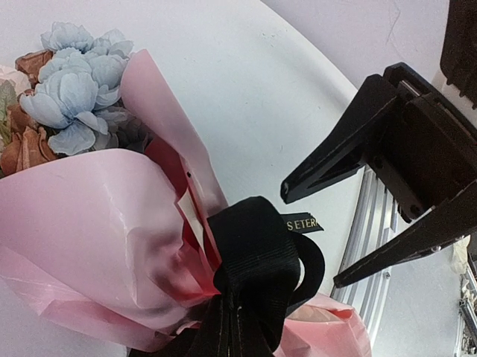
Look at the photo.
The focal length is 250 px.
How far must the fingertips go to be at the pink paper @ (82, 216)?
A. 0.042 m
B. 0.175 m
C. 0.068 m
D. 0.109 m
C
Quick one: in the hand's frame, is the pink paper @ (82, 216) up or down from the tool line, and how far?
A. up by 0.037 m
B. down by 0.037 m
A
